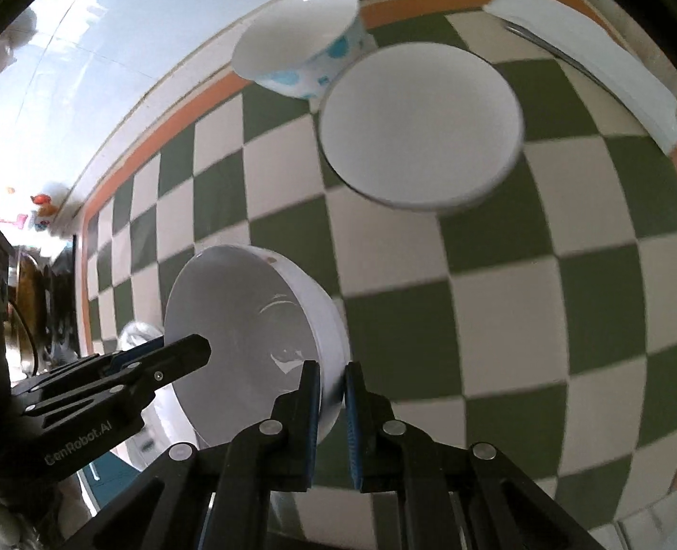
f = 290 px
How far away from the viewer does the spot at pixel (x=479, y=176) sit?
11.9 cm
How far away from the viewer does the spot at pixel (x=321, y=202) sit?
21.5 cm
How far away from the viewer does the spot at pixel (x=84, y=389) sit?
9.1 cm
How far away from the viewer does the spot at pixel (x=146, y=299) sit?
30.5 cm
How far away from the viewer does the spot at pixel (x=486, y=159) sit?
11.9 cm
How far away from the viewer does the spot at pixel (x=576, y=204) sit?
14.2 cm
